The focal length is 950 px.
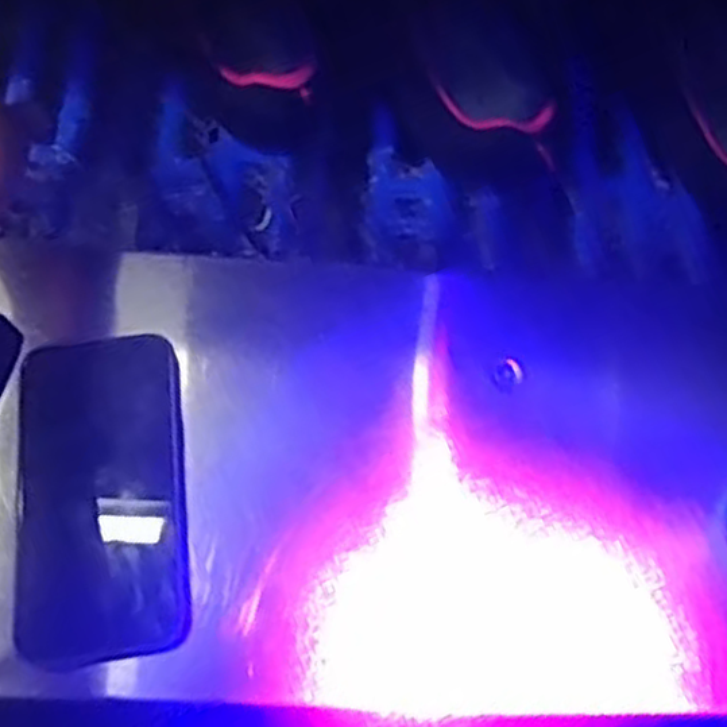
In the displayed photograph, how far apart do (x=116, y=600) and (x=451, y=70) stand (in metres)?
0.359

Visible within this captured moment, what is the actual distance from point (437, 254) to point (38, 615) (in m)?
0.310

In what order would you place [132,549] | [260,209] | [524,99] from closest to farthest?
1. [132,549]
2. [524,99]
3. [260,209]

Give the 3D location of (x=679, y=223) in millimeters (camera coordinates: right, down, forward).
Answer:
(220, -98, 635)

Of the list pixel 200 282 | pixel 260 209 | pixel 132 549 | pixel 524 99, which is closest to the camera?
pixel 132 549

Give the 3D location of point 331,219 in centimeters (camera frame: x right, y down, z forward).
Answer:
(-2.1, -9.7, 63.4)

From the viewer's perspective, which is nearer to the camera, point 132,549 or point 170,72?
point 132,549

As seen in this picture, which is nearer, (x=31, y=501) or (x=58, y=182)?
(x=31, y=501)

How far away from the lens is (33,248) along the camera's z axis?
0.624 metres

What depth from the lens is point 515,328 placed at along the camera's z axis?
660 mm

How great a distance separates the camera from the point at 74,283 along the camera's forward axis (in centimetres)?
62.7

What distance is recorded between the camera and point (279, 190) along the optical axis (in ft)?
2.082

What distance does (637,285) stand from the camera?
24.75 inches

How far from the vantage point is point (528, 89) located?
0.570 m

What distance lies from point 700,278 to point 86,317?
407mm

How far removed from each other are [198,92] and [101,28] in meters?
0.091

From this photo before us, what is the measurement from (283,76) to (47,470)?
26.4 centimetres

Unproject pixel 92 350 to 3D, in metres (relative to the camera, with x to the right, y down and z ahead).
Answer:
(-0.144, -0.009, 0.528)

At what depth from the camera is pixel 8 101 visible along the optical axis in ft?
2.133

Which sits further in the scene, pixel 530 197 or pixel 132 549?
pixel 530 197

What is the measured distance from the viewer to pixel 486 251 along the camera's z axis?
0.628m

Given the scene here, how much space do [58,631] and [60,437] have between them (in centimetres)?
9.6

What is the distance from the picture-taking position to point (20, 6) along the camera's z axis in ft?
2.230
